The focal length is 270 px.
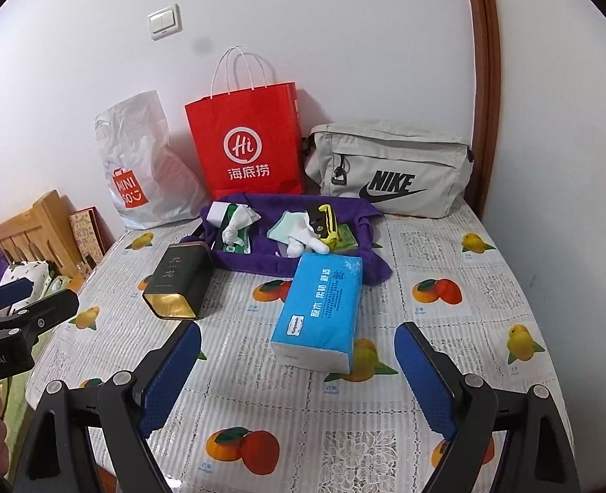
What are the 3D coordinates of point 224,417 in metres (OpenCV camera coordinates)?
(-0.091, 0.198, 0.255)

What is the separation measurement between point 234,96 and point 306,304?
0.43m

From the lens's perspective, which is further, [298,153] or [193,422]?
[298,153]

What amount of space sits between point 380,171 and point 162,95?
59.1 centimetres

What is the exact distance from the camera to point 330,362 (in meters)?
0.28

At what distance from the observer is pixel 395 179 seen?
50.2cm

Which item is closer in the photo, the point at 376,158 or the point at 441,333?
the point at 441,333

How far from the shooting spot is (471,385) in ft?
0.22

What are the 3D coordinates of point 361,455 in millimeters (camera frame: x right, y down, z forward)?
(62, 214, 208)

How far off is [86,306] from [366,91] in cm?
79.7

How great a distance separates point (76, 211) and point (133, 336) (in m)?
0.82

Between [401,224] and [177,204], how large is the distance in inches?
19.74

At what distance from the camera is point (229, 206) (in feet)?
1.76

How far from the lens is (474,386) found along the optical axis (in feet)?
0.21

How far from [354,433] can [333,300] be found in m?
0.16

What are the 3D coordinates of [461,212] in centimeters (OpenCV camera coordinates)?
(37.0, -8.0, 54.3)

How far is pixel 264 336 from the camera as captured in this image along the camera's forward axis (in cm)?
34.9

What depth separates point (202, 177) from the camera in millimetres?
647

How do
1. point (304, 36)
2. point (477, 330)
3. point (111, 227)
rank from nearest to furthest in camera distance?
point (477, 330) → point (304, 36) → point (111, 227)

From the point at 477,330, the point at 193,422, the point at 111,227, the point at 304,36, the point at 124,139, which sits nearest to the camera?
the point at 193,422

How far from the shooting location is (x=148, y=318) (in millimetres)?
384

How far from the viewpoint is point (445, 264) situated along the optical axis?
0.42 meters

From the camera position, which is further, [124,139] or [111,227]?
[111,227]
